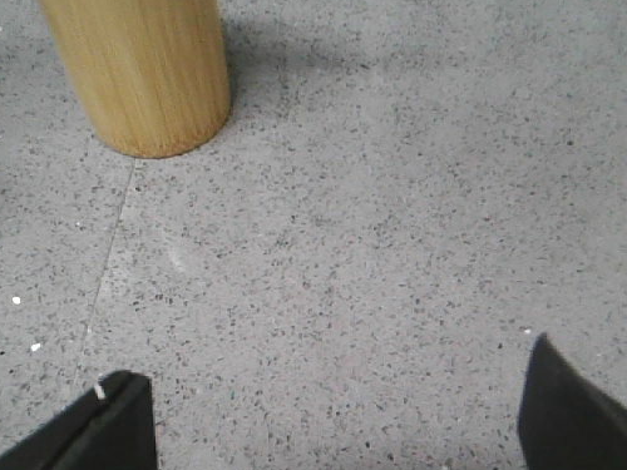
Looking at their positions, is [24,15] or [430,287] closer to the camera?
[430,287]

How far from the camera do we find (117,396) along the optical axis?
101 millimetres

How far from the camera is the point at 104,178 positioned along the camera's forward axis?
33.1 cm

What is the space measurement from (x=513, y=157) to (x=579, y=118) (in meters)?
0.05

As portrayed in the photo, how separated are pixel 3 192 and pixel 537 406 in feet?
0.99

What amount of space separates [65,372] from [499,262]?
0.21 metres

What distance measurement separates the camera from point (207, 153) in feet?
1.12

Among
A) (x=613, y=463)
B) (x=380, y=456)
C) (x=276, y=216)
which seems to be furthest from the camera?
(x=276, y=216)

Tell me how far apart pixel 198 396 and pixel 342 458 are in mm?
67

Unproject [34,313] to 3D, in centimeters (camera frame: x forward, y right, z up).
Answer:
(28.9, -12.9, -3.7)

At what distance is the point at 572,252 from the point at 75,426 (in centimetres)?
26.7

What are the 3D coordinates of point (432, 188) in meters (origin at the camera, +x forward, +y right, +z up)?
(0.325, 0.063, 0.024)

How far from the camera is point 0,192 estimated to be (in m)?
0.33

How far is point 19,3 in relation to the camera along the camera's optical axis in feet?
1.35

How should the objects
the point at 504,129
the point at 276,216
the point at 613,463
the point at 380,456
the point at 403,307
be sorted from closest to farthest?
the point at 613,463, the point at 380,456, the point at 403,307, the point at 276,216, the point at 504,129

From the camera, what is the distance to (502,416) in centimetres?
26.0

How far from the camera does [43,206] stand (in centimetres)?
32.2

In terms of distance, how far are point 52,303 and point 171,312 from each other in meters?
0.06

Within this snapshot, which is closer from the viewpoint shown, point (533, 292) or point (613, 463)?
point (613, 463)

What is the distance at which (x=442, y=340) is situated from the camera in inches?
10.96

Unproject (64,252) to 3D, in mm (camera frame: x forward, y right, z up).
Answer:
(307, -122, -9)

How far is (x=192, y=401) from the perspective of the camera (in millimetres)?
265

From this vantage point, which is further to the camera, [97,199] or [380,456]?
[97,199]
